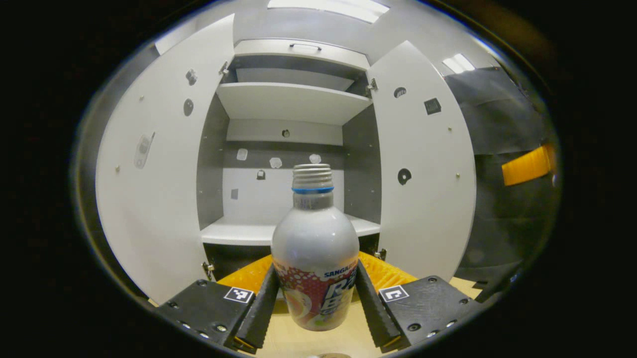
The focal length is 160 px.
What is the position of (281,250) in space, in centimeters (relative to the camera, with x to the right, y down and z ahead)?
(-2.2, 4.9, 8.9)

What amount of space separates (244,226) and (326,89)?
1.642 ft

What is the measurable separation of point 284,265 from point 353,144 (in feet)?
1.830

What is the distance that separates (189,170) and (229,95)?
11.71 inches

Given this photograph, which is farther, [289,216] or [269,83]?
[269,83]

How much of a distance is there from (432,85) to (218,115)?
570mm

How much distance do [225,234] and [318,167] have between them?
32.7cm

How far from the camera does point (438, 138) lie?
8.87 inches

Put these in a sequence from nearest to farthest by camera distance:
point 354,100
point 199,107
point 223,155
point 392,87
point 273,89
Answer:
point 199,107
point 392,87
point 273,89
point 354,100
point 223,155

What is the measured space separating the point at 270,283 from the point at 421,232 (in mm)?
300

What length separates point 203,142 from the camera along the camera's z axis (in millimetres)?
303

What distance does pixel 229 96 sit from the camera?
0.359m

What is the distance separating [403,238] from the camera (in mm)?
303

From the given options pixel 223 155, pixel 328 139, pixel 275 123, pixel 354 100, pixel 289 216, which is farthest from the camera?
pixel 328 139

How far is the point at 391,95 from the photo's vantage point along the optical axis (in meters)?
0.332

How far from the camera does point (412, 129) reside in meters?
0.286

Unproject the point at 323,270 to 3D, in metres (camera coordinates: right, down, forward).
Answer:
(0.004, 0.059, 0.079)

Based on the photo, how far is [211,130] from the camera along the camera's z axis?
345mm

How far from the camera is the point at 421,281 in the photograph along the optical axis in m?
0.064

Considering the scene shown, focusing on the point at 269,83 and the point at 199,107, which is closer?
the point at 199,107

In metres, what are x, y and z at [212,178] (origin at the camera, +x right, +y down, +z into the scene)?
(-0.308, -0.008, 0.394)

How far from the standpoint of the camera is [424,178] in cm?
26.3

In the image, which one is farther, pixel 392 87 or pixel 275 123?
pixel 275 123
